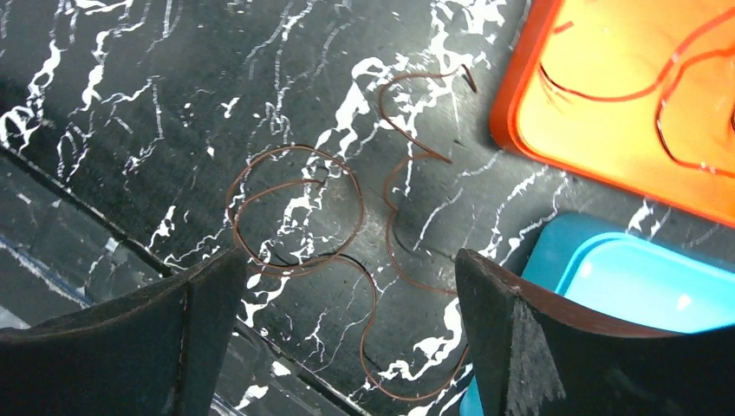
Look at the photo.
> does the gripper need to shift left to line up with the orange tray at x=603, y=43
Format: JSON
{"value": false}
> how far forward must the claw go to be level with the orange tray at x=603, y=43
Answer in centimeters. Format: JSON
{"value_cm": 13.2}
